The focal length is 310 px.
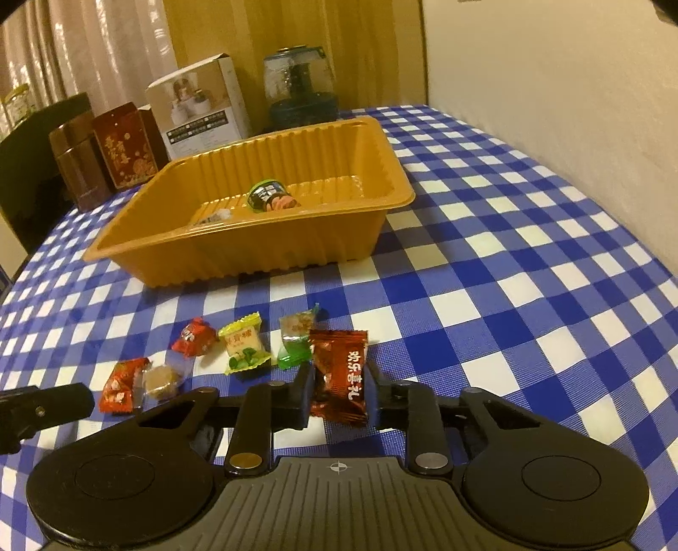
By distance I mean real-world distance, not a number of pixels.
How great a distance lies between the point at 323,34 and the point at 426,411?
665 millimetres

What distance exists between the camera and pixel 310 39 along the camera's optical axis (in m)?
0.470

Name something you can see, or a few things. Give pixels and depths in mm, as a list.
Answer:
- checked tablecloth [508,254]: 229 mm
- dark red candy [339,377]: 143 mm

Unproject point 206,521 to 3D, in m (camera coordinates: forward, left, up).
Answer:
(0.039, 0.022, -0.037)

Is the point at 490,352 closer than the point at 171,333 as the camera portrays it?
Yes

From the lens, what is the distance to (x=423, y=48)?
512 millimetres

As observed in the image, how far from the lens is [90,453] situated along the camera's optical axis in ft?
0.152

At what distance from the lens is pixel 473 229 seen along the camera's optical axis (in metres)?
0.259

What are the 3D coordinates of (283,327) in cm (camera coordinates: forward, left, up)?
(19.1, 3.3, -2.1)

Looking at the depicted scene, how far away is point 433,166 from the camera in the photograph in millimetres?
359

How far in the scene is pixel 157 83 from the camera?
0.362 meters

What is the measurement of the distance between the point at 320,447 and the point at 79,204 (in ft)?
2.143

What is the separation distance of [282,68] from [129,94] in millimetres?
1193

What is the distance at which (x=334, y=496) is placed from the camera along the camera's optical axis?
0.157 ft

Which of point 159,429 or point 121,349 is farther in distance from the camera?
point 121,349

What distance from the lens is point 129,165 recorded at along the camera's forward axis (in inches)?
18.40

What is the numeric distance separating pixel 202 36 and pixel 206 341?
0.590 meters

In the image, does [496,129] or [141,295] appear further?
[496,129]
